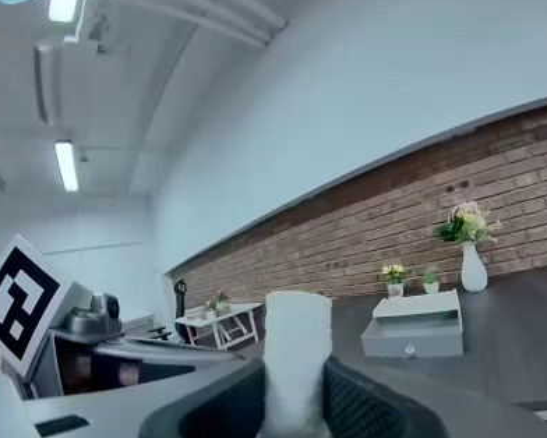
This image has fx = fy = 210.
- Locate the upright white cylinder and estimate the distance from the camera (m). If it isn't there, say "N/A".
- (299, 339), 0.09 meters
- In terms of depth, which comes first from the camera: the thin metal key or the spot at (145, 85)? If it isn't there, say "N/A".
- N/A
